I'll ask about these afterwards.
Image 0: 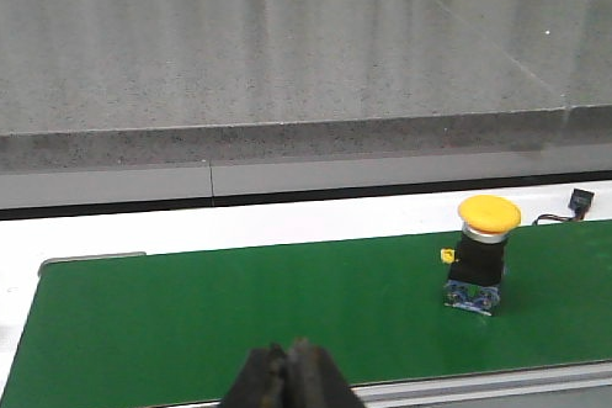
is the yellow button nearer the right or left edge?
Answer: right
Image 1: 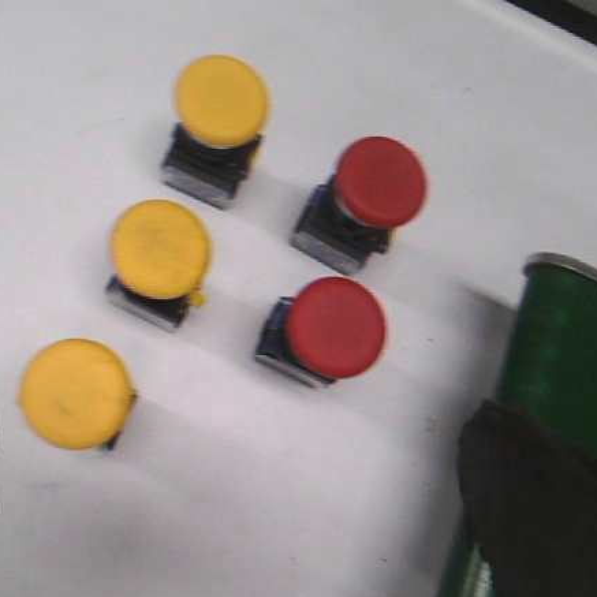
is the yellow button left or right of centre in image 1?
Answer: left
